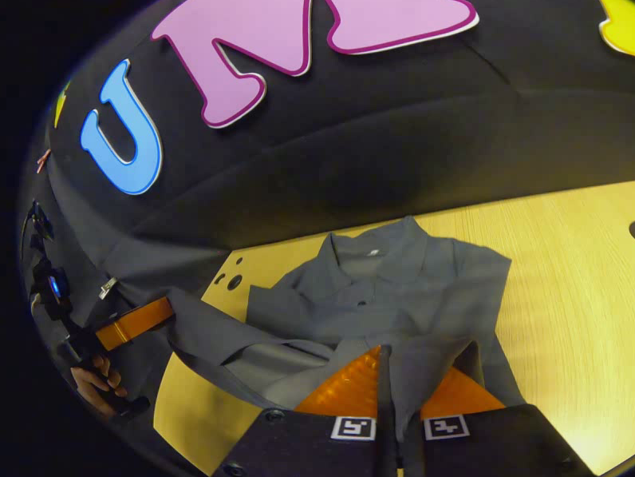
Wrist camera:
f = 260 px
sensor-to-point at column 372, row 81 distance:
231 millimeters
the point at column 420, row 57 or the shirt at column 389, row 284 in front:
the point at column 420, row 57
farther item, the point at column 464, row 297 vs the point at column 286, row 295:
the point at column 286, row 295
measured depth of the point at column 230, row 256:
773 millimeters
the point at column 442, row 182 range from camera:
344 millimeters
